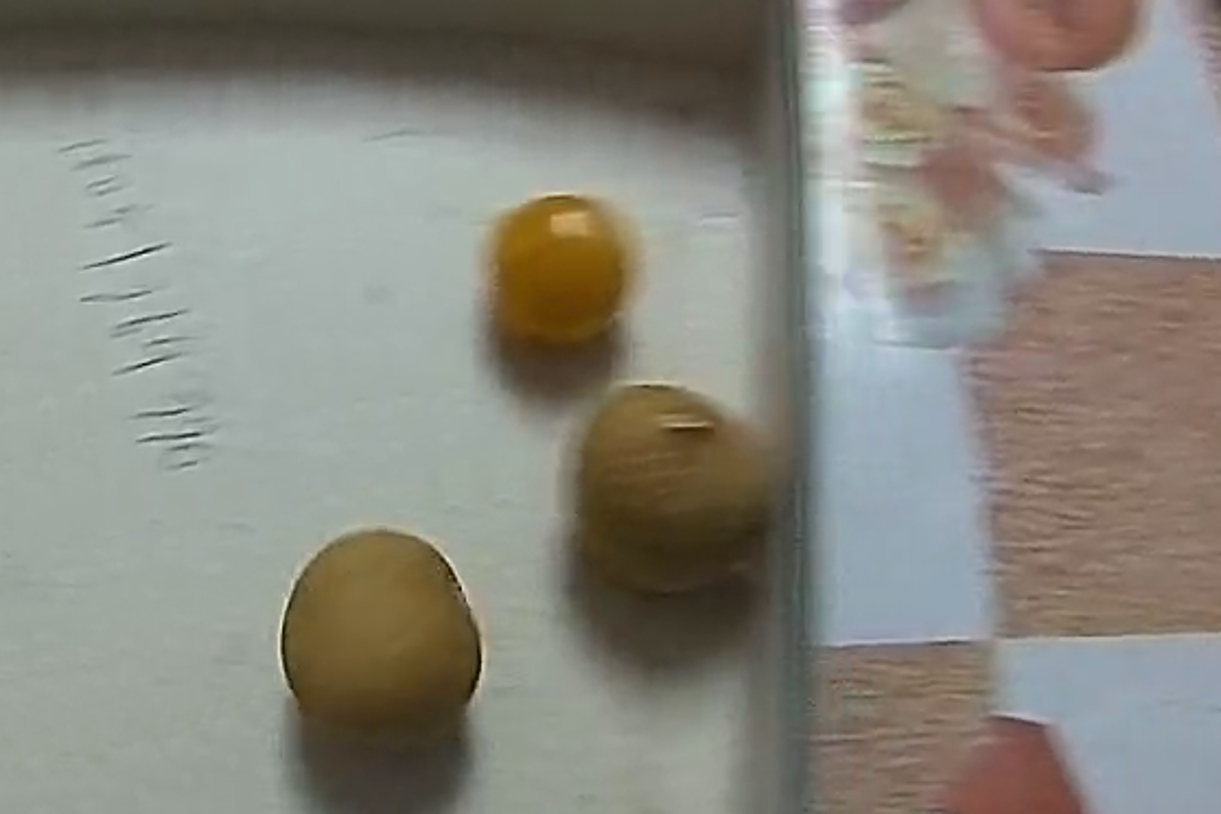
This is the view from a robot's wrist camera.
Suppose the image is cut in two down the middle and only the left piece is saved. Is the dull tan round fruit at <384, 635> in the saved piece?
Yes.

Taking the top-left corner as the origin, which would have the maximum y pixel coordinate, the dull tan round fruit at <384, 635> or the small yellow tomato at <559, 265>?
The dull tan round fruit.

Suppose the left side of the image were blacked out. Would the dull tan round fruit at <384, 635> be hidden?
Yes.

